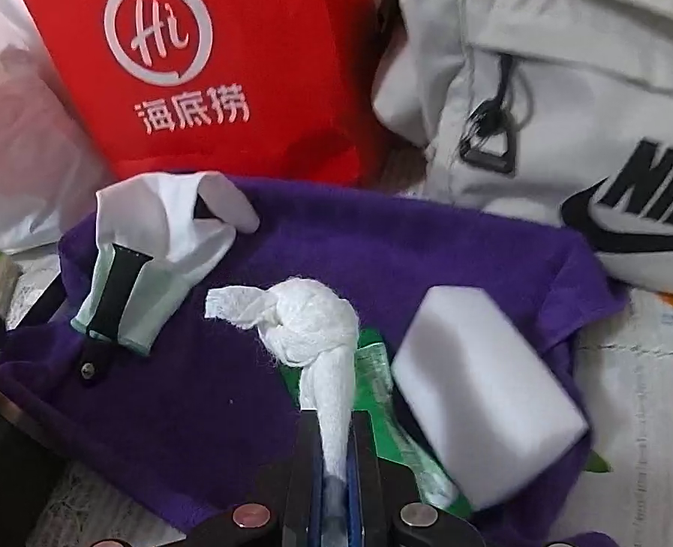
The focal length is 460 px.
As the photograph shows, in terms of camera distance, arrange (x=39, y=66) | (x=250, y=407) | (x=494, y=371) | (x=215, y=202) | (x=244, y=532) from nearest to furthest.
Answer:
(x=244, y=532)
(x=494, y=371)
(x=250, y=407)
(x=215, y=202)
(x=39, y=66)

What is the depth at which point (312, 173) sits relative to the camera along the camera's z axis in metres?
0.320

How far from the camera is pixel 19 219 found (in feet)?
1.131

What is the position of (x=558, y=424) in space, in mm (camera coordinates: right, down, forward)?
(77, 51, 140)

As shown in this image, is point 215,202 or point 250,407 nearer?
point 250,407

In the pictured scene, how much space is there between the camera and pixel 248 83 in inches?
10.92

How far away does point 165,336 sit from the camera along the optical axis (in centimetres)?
27.4

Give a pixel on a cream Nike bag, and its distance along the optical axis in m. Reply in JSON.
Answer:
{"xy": [661, 112], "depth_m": 0.173}

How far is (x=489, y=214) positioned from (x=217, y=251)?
0.568 feet

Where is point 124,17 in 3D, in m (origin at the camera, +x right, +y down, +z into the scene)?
(-0.140, -0.173, 0.252)

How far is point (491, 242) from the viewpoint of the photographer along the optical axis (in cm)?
25.4

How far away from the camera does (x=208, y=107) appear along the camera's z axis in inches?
11.71

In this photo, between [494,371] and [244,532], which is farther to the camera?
[494,371]

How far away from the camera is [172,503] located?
167 millimetres

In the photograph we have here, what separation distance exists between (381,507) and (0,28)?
0.473 metres

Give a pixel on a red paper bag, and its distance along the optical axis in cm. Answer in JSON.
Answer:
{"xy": [204, 20], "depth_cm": 24.7}

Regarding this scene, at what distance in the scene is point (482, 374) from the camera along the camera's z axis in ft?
0.519

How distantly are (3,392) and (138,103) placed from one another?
0.222m

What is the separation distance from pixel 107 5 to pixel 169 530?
321mm
